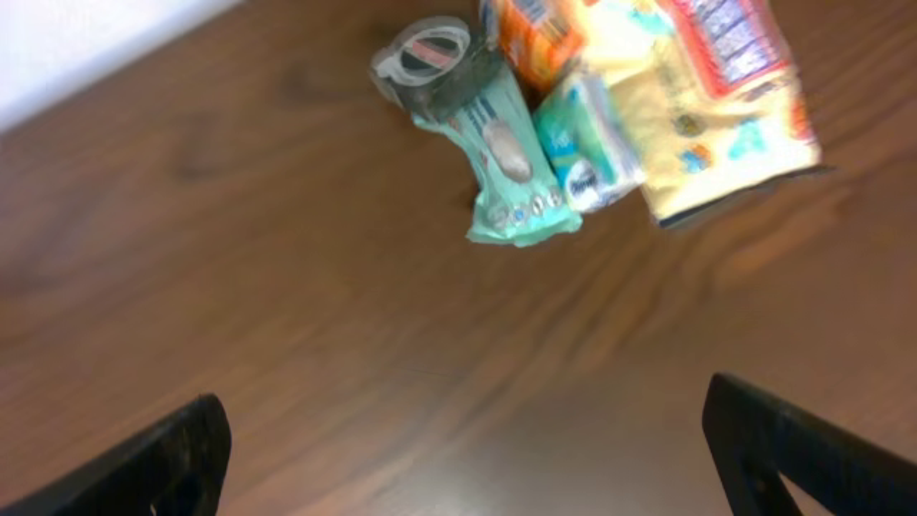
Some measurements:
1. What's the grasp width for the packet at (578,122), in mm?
About 45 mm
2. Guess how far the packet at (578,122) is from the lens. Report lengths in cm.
About 26.1 cm
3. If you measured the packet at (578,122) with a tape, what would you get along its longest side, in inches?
About 2.9 in
